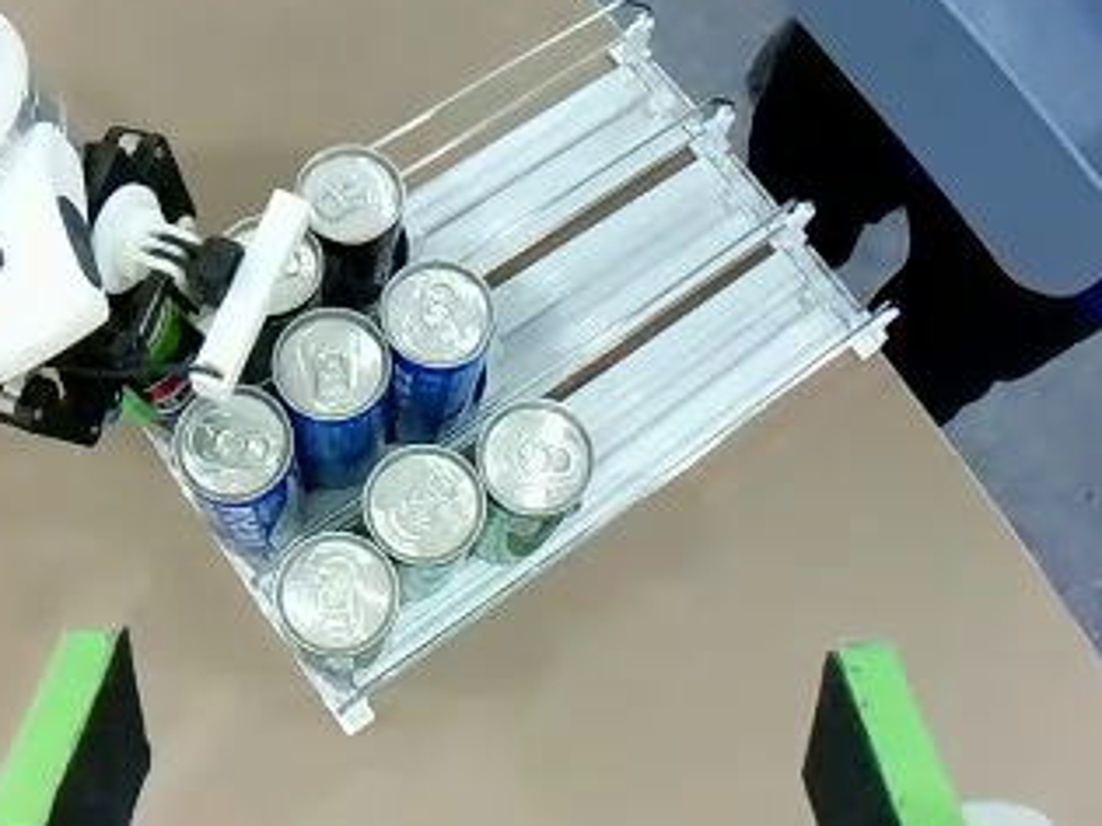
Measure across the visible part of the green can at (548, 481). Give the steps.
Actual size ≈ 4.5 cm
Edges: (484, 481), (589, 481)
Size in pixels = 589 − 484 = 105 px
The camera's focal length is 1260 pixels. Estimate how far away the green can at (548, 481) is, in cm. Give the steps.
Distance = focal length × actual size ÷ size in pixels = 1260 × 4.5 ÷ 105 = 54.0 cm
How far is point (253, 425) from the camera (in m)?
0.531
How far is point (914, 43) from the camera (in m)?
0.469
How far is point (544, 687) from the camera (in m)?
0.639
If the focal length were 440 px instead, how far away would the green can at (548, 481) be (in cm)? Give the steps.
Distance = focal length × actual size ÷ size in pixels = 440 × 4.5 ÷ 105 = 18.9 cm
